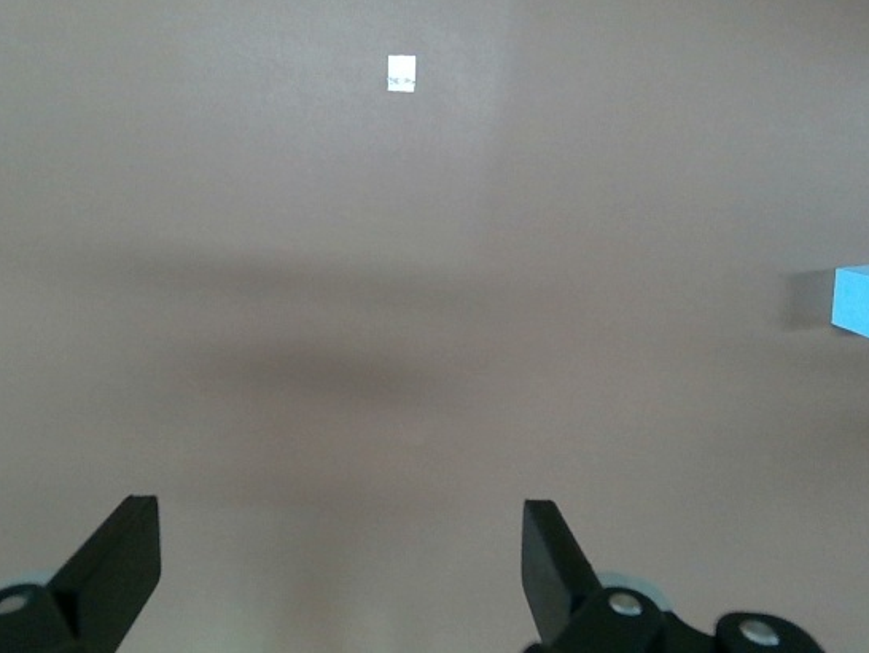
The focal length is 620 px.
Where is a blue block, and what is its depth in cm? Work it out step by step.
Location: (860, 287)
Edge pixels: (858, 266), (858, 333)
Size in pixels = 333 − 266 = 67 px
Physical size ≈ 6.5 cm
Depth = focal length × physical size ÷ size in pixels = 620 × 6.5 ÷ 67 = 60.1 cm
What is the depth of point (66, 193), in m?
0.543
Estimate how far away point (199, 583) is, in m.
0.641
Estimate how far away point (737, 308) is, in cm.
61.2
